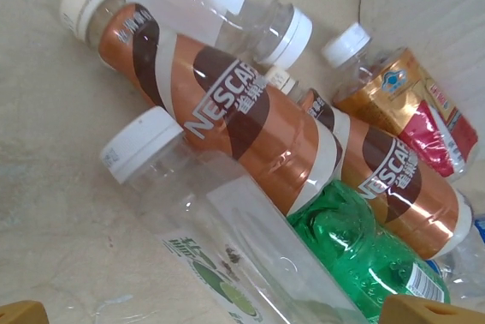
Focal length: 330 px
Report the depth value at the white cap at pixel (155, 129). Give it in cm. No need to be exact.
15
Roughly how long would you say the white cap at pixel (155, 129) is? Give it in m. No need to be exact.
0.04
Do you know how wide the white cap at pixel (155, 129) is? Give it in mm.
17
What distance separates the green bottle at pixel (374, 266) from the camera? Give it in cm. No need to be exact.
18
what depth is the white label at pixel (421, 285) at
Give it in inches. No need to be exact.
7
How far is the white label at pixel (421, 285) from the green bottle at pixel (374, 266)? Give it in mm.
34
